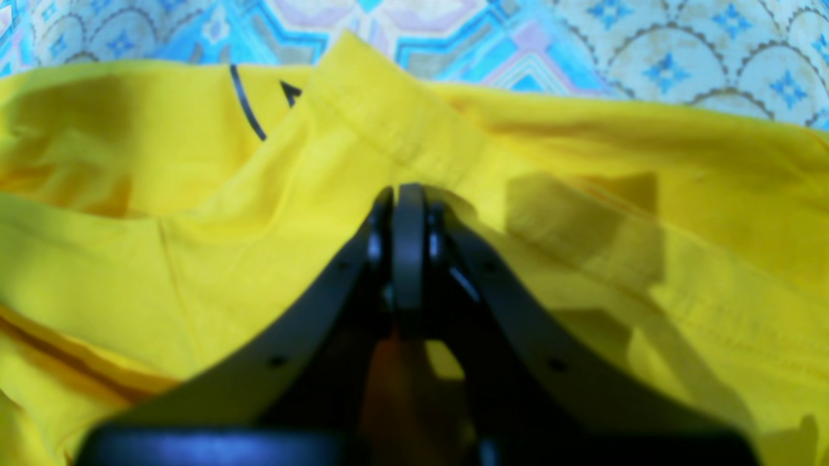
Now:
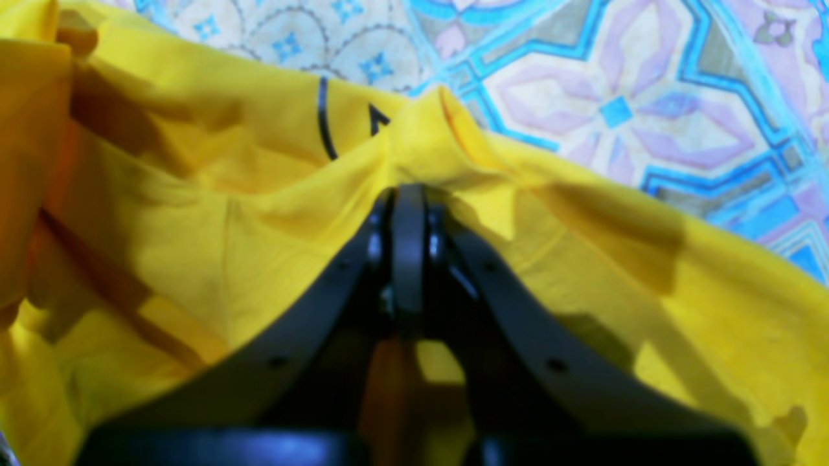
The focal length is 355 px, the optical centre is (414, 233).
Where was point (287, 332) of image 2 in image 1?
on the gripper
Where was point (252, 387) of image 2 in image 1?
on the gripper
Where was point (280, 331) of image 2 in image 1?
on the gripper
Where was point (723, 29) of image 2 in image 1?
out of view
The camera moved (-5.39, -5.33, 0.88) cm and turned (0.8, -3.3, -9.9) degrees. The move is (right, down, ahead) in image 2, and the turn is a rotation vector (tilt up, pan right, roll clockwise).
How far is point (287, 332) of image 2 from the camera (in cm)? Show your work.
In image 1: it moves with the camera, so can't triangulate
Depth: about 6.3 cm
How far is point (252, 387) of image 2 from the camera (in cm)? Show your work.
In image 1: it moves with the camera, so can't triangulate
Depth: about 5.2 cm
